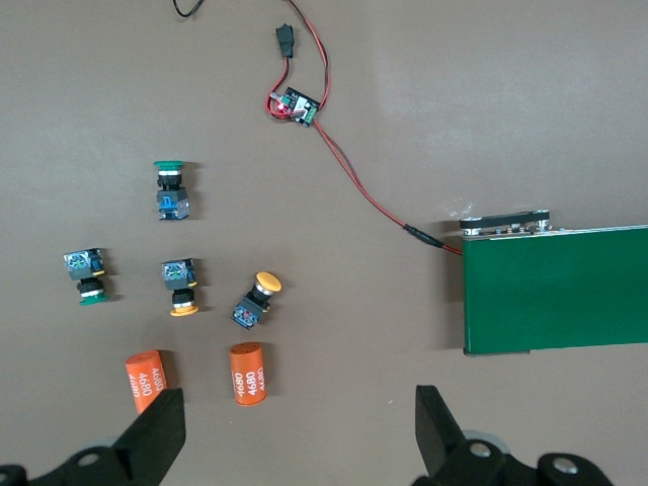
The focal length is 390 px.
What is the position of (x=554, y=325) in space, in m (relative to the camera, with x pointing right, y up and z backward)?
(0.286, -0.099, -0.491)

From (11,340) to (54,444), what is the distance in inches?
7.18

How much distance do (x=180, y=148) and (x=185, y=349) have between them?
0.298m

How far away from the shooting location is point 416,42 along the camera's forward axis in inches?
20.01

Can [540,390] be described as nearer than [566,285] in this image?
No

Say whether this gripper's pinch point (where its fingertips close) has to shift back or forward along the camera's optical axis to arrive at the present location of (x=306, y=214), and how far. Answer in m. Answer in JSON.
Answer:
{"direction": "forward", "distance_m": 0.387}

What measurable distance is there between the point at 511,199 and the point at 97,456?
0.550 metres

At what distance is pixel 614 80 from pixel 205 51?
53.9 centimetres

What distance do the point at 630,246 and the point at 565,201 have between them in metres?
0.097

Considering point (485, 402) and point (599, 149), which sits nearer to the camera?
point (599, 149)

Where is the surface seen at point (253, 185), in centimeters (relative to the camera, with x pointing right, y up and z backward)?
(-10.3, 8.6, -54.8)

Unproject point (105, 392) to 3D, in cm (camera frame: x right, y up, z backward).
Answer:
(-34.6, -22.7, -60.9)

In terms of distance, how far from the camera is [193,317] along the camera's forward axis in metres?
0.585

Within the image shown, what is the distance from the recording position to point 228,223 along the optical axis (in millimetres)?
559

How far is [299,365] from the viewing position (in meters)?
0.591

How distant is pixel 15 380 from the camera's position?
0.608m

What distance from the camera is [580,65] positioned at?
19.92 inches

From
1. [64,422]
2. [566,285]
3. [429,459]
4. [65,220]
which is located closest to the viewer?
[429,459]

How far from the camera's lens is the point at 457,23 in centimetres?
50.3

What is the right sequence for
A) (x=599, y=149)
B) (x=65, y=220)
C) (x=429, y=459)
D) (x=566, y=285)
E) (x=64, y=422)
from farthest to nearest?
(x=64, y=422) → (x=65, y=220) → (x=599, y=149) → (x=566, y=285) → (x=429, y=459)

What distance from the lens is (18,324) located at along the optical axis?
1.947ft

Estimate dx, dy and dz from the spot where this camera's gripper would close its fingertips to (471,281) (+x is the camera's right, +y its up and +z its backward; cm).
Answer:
(19.1, 1.9, -32.7)

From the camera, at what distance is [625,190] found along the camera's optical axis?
0.530 m

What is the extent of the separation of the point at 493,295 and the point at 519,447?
28.4cm

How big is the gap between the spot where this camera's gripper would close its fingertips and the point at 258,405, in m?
0.485

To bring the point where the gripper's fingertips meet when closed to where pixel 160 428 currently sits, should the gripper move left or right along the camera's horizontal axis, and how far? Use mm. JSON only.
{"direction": "left", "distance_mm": 45}

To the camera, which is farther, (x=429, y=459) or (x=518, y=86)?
(x=518, y=86)
